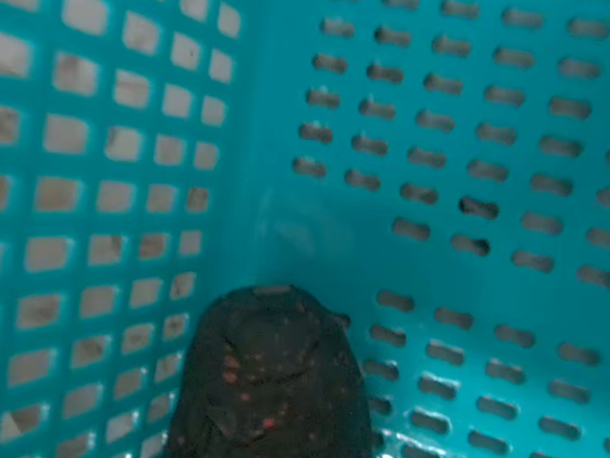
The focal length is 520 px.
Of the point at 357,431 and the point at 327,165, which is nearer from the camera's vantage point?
the point at 357,431

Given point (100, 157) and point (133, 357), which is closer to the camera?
point (100, 157)

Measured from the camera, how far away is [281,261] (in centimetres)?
14.5

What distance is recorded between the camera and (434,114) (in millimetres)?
133

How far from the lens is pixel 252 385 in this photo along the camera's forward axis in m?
0.10

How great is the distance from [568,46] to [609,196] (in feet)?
0.12

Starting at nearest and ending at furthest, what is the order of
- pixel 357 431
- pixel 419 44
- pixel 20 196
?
pixel 20 196
pixel 357 431
pixel 419 44

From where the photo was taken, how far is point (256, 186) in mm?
145

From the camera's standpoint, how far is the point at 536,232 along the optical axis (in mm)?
130

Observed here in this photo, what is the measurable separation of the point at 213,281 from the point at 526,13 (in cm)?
10.4

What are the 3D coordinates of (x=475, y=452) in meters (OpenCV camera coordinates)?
(0.044, 0.054, 0.138)

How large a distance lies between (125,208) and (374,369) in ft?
0.25

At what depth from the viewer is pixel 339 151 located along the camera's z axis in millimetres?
139

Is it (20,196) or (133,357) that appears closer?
(20,196)

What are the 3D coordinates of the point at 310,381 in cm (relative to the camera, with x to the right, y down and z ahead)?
(0.1, 2.8, 10.5)

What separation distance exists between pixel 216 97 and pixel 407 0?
0.06 metres

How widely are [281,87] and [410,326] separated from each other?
0.228 ft

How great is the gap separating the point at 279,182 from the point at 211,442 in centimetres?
6.6

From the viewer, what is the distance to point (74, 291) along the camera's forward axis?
0.11 metres

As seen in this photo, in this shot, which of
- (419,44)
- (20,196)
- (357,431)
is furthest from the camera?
(419,44)

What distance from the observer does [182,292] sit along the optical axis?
138 millimetres

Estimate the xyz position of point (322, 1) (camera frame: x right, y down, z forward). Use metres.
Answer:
(0.004, -0.057, 0.137)

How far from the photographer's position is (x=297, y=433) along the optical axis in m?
0.10
